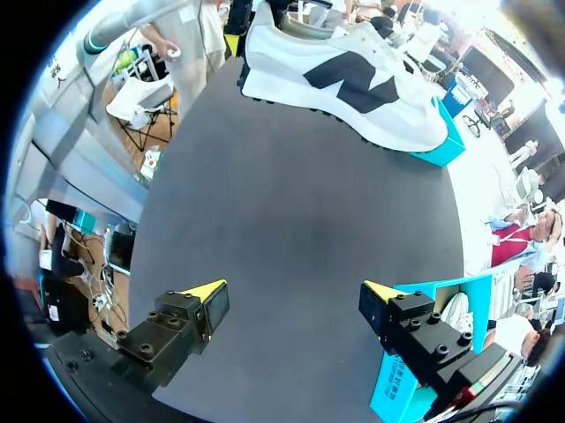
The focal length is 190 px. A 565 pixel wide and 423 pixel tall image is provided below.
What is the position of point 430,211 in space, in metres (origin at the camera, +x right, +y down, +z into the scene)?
(0.410, -0.018, 0.456)

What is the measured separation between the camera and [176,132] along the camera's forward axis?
0.45m

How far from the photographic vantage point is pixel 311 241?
0.39m

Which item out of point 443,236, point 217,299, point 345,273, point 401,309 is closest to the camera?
point 401,309

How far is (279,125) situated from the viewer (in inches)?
19.01

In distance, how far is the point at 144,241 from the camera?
0.34m

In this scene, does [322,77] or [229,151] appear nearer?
[322,77]

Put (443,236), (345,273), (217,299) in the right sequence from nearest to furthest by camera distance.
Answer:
1. (217,299)
2. (345,273)
3. (443,236)

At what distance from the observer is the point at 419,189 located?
18.63 inches

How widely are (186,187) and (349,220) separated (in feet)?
1.31

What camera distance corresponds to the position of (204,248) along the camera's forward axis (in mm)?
362

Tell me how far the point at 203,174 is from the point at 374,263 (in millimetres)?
462

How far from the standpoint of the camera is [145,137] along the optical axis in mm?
1215

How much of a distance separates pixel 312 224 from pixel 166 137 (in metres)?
1.66

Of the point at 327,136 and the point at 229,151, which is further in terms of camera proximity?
the point at 327,136

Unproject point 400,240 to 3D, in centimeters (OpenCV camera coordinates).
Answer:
(26.6, 5.9, 41.6)

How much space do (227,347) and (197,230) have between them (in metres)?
0.27

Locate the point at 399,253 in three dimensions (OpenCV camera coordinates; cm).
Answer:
(25.9, 9.1, 40.5)

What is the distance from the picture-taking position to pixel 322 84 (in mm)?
153

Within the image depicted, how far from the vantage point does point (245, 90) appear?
17.3 centimetres

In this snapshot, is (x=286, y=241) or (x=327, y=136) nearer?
(x=286, y=241)

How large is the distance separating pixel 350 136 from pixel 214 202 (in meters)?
0.42

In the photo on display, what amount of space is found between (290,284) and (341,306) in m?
0.12
